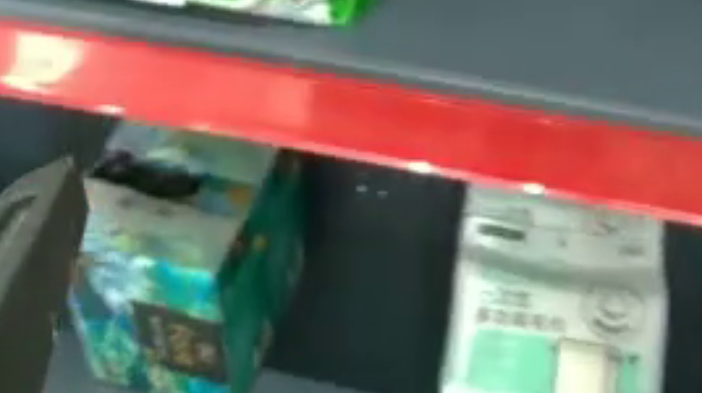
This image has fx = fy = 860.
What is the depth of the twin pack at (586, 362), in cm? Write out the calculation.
Actual size ≈ 17.3 cm
Endpoints: (449, 345), (662, 372)
Size in the image = √((662 − 449)² + (372 − 345)²) = 215 px
Distance = focal length × actual size ÷ size in the image = 860 × 17.3 ÷ 215 = 69.2 cm
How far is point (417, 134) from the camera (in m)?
0.421
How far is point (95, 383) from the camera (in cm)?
80.4
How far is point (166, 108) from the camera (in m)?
0.450
